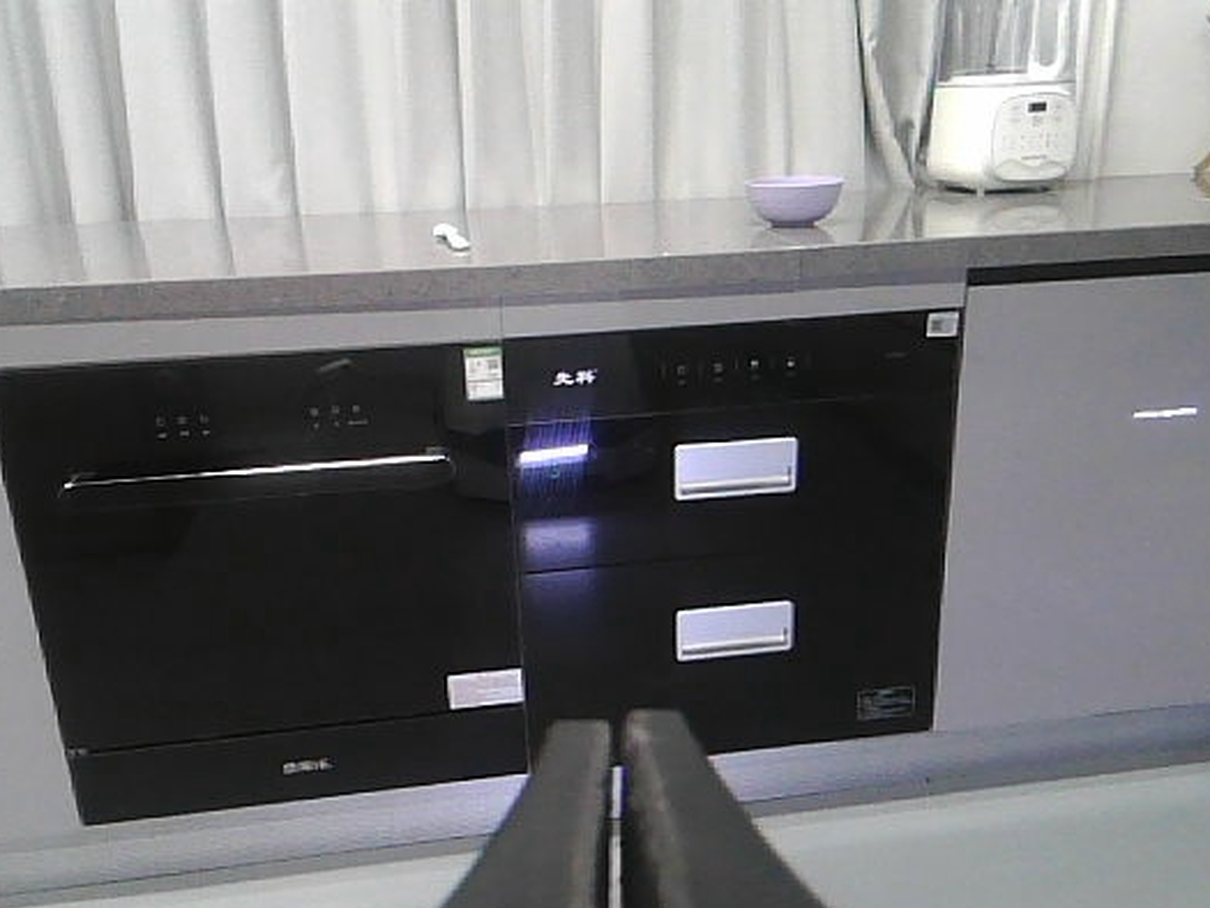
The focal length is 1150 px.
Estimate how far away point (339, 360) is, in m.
1.36
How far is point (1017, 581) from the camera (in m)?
1.62
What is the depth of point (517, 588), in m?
1.50
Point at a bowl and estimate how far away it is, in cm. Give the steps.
Location: (789, 201)
Opposite edges: (750, 200), (835, 200)
Size in the image = 835 - 750 = 85 px
True size ≈ 11.2 cm
Depth = focal length * true size / size in the image = 1150 * 11.2 / 85 = 151.5 cm
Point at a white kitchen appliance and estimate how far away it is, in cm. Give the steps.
Location: (1006, 120)
Opposite edges: (934, 95), (1075, 95)
Size in the image = 1075 - 934 = 141 px
True size ≈ 21.5 cm
Depth = focal length * true size / size in the image = 1150 * 21.5 / 141 = 175.4 cm
